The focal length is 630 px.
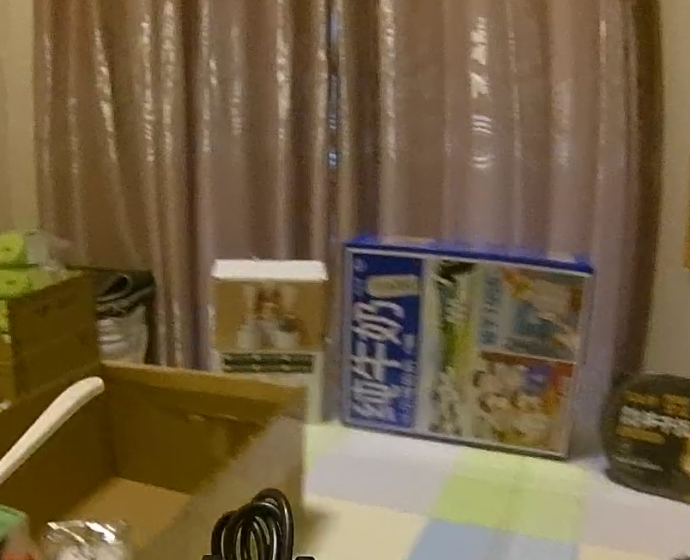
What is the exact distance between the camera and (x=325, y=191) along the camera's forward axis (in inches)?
65.61

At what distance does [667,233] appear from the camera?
1.355m

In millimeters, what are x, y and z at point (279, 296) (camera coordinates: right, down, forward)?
(-75, 19, 739)

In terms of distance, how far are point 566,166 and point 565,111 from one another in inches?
5.55

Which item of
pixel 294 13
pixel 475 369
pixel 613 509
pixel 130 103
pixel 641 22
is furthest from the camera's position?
pixel 130 103

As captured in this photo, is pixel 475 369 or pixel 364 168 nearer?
pixel 475 369

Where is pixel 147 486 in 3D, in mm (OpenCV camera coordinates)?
(-197, 203, 594)

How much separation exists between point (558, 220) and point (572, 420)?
966 mm

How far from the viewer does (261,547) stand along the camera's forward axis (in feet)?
0.394

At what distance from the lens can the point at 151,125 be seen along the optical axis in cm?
177.4

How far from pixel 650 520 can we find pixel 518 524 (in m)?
0.150

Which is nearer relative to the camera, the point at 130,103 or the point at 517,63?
the point at 517,63

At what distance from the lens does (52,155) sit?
6.307 feet

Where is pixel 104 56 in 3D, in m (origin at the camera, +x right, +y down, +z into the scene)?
(-0.713, -0.731, 1.829)

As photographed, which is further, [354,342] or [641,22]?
[641,22]

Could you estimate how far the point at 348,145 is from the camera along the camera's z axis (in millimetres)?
1623

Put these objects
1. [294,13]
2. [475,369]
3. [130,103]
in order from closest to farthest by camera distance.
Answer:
[475,369] → [294,13] → [130,103]

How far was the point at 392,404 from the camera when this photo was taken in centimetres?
74.8

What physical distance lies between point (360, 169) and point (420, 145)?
170mm

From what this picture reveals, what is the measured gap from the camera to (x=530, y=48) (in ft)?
4.996

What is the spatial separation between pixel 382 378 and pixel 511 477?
190 mm

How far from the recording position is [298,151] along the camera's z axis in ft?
5.599

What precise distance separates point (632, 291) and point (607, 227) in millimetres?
175
